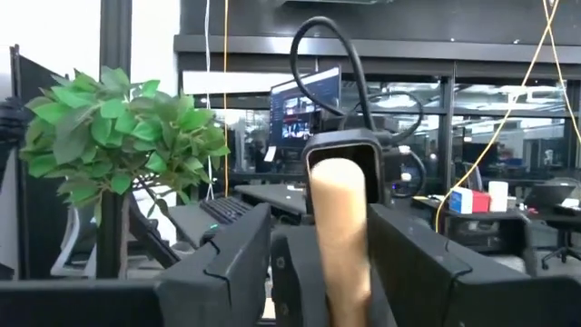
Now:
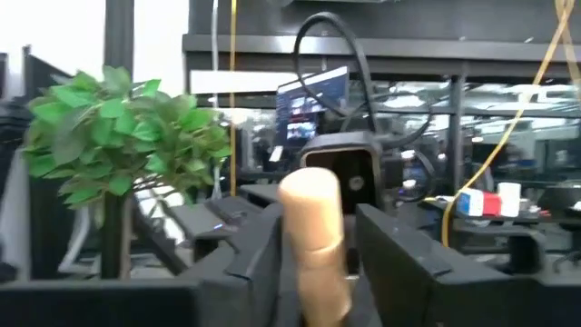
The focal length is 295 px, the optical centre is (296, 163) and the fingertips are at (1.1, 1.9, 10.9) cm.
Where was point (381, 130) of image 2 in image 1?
[377, 128]
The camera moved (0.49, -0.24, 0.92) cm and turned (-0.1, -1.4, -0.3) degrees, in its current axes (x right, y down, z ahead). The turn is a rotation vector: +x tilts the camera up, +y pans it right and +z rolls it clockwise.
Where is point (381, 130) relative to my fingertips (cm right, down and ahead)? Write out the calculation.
Match in image 1: (377, 128)
Lens distortion: small
Without the rotation = (377, 128) rotated by (0.1, 1.4, 0.3) degrees = (385, 128)
Disparity in x = 385 − 381 = 4 px, too small to triangulate
Depth by eye ≈ 18.3 cm
Right of the camera = (x − centre x) × depth / focal length = (381 − 296) × 18.3 / 295 = 5.3 cm
Down from the camera = (y − centre y) × depth / focal length = (130 − 163) × 18.3 / 295 = -2.0 cm
Offset = (right, down, depth) − fingertips = (5.3, -2.0, 18.3) − (1.1, 1.9, 10.9) = (4.2, -3.9, 7.4) cm
Is that point where the fingertips would close? no
